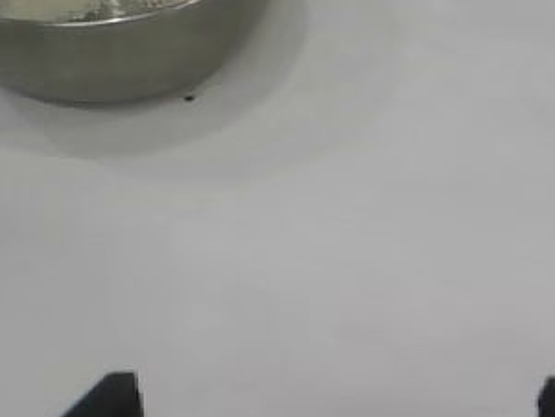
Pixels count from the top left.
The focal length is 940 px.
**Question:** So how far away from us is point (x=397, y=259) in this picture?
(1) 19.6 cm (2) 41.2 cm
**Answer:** (2) 41.2 cm

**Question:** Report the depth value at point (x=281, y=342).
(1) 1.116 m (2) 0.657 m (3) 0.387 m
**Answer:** (3) 0.387 m

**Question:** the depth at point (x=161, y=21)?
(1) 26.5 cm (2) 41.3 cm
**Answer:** (2) 41.3 cm

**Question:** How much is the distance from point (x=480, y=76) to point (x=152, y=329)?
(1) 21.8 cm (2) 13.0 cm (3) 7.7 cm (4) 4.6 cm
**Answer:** (1) 21.8 cm

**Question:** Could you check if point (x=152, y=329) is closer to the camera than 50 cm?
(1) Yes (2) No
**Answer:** (1) Yes

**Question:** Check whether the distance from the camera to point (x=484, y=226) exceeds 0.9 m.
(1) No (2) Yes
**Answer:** (1) No

